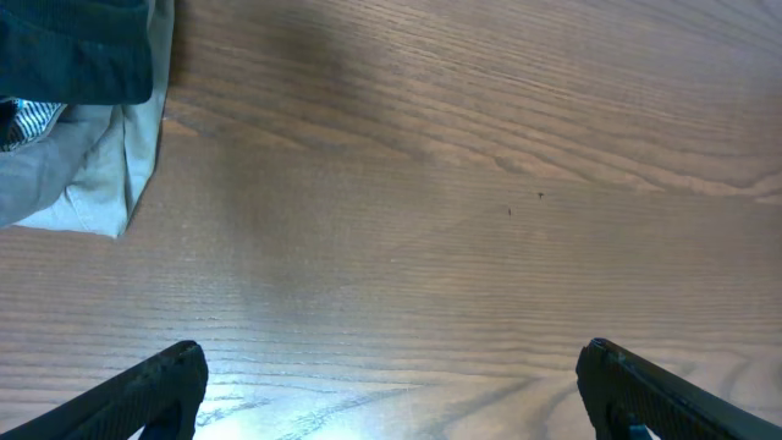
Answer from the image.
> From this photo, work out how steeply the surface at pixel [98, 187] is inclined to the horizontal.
Approx. 21°
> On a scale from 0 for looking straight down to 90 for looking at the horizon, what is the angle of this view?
Approx. 19°
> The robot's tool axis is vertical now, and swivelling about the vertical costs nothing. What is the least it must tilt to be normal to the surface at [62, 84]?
Approx. 29°
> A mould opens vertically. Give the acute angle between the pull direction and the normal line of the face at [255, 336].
Approx. 0°
